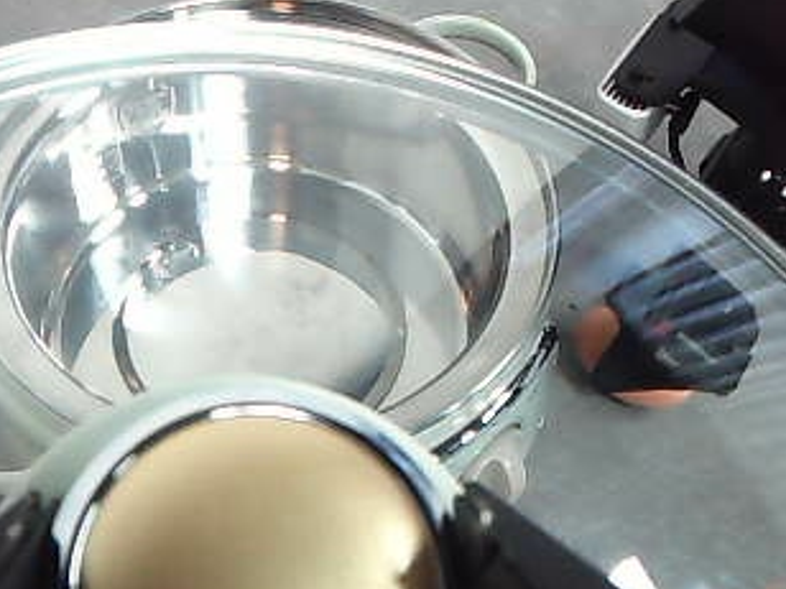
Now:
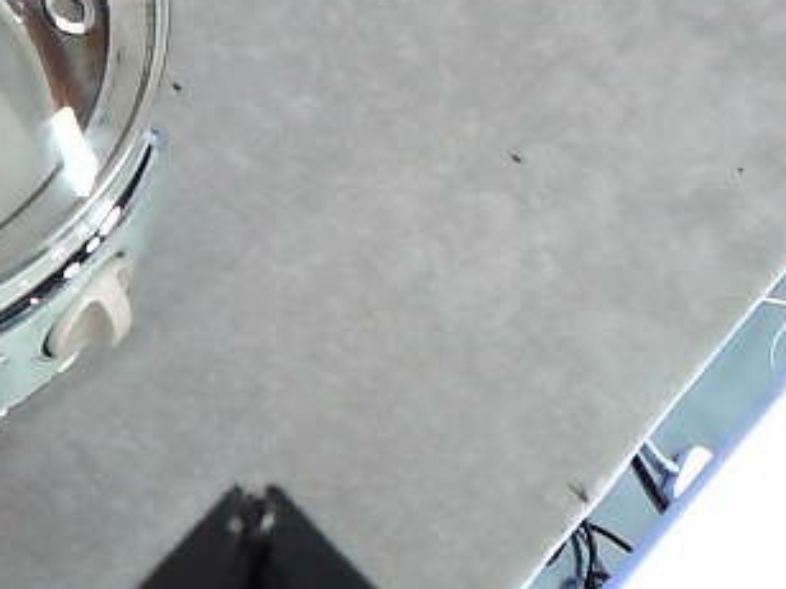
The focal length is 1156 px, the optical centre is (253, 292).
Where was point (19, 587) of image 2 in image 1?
out of view
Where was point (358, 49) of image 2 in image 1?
hidden
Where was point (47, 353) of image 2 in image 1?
hidden
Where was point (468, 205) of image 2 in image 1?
out of view
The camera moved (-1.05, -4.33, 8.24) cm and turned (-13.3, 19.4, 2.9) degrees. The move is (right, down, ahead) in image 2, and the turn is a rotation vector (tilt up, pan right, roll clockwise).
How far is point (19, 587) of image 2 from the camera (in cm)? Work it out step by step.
Same point in image 1: out of view, so can't triangulate
Depth by eye ≈ 41.6 cm
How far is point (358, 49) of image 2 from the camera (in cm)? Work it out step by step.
Same point in image 1: hidden, so can't triangulate
Depth by eye ≈ 55.1 cm
